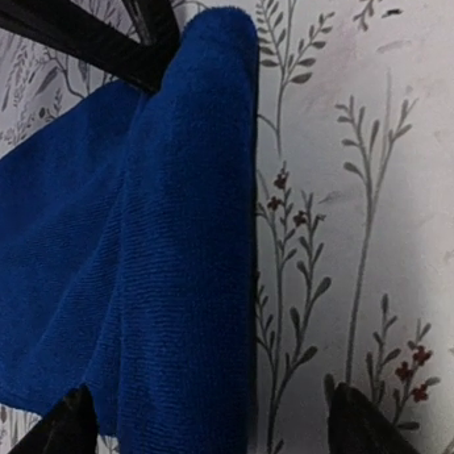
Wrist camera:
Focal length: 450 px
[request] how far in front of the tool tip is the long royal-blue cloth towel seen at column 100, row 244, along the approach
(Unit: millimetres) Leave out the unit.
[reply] 71
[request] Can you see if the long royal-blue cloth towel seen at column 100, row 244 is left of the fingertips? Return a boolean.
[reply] True
